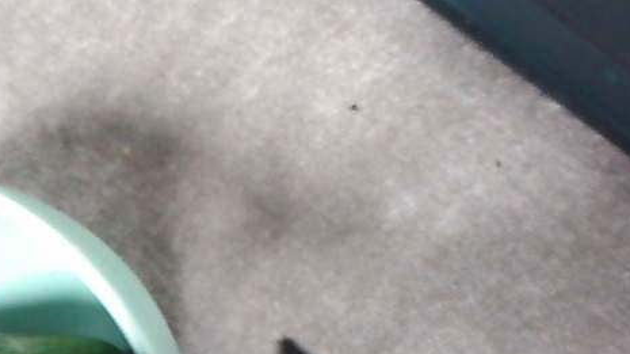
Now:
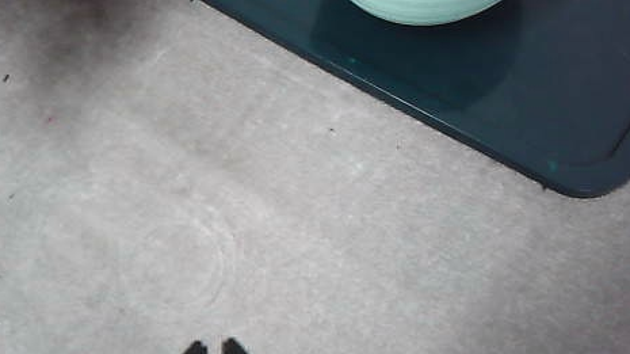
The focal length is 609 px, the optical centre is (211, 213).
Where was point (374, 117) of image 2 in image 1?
[454, 85]
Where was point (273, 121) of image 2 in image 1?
[226, 77]
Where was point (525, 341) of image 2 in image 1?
out of view
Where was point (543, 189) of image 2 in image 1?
out of view
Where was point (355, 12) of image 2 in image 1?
out of view
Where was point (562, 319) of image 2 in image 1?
out of view
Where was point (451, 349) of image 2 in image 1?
out of view
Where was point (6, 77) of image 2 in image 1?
out of view
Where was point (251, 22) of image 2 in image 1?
out of view
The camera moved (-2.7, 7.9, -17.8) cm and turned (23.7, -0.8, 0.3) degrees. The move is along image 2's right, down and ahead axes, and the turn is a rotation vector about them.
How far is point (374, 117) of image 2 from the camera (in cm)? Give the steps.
Same point in image 1: (454, 85)
Lens distortion: small
Without the rotation = (454, 85) rotated by (-23.7, 0.8, -0.3) degrees = (464, 339)
Parallax in y = 339 − 117 = 222 px
Pixels from centre = 339 − 213 = 126 px
Depth = (focal length × move down − pixels from centre × move ahead) / parallax = (609 × 7.9 − 126 × (-17.8)) / 222 = (4811.1 − (-2242.8)) / 222 = 7053.9 / 222 = 31.8 cm
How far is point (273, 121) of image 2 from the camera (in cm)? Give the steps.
Same point in image 1: (226, 77)
Lens distortion: small
Without the rotation = (226, 77) rotated by (-23.7, 0.8, -0.3) degrees = (234, 333)
Parallax in y = 333 − 121 = 212 px
Pixels from centre = 333 − 213 = 120 px
Depth = (focal length × move down − pixels from centre × move ahead) / parallax = (609 × 7.9 − 120 × (-17.8)) / 212 = (4811.1 − (-2136)) / 212 = 6947.1 / 212 = 32.8 cm
